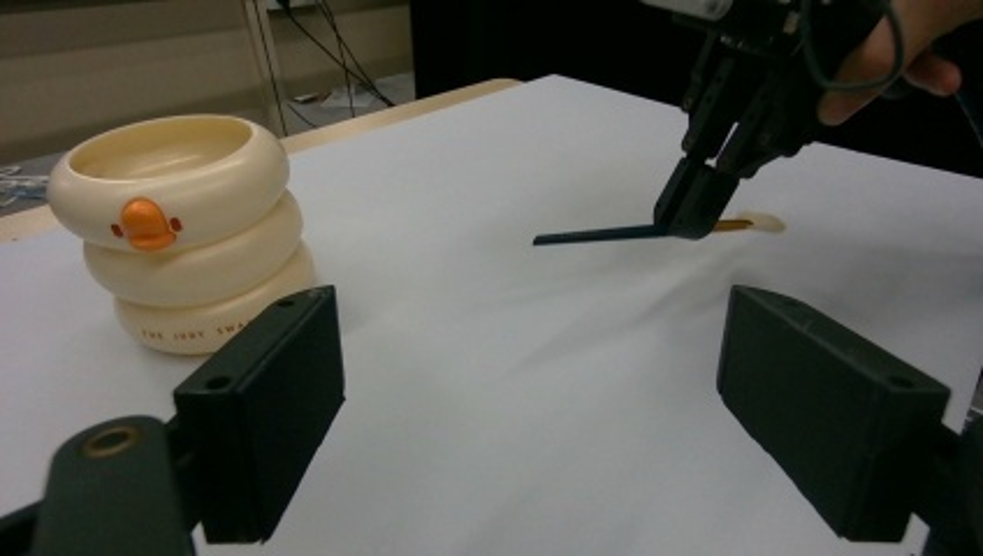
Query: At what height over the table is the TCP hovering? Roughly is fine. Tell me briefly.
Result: I'd estimate 12 cm.
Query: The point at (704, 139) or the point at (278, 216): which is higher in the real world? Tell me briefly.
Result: It's the point at (704, 139).
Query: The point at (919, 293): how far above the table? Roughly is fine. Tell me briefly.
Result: It's 0 cm up.
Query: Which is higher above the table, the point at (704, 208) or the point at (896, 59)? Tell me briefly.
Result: It's the point at (896, 59).
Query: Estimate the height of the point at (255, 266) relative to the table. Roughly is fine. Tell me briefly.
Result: It's 5 cm up.
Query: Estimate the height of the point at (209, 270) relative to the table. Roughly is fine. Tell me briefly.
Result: It's 5 cm up.
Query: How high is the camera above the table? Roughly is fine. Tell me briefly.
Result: The camera is at 19 cm.
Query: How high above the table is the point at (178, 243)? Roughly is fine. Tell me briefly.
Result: It's 7 cm up.
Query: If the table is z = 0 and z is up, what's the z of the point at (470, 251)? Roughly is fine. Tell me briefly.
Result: Its height is 0 cm.
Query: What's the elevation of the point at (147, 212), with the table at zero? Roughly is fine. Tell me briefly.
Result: Its height is 9 cm.
